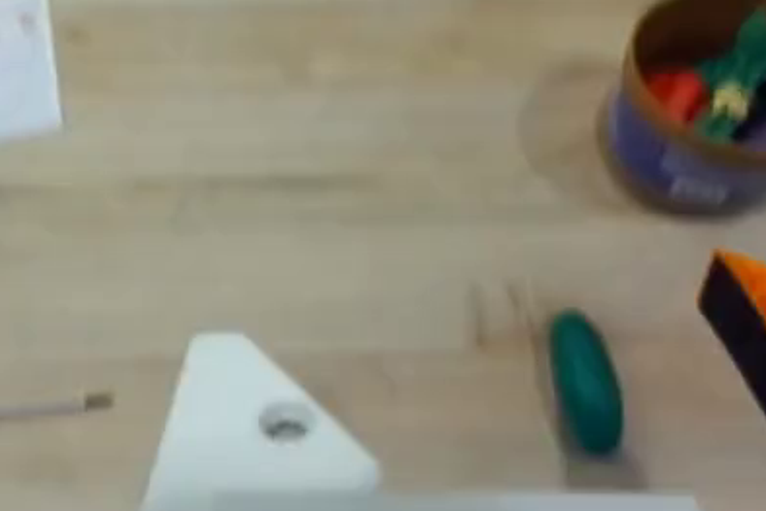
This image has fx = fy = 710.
Ignore everything else; how wide is the vegetable at (584,381)?
~1.4 in
How far is the vegetable at (584,381) away from the paper slip at (0,63)?
~20.2 in
Work out which of the paper slip at (0,63) and the vegetable at (584,381) is closer to the camera.
the vegetable
How long is the vegetable at (584,381) at its longest point?
~3.4 in
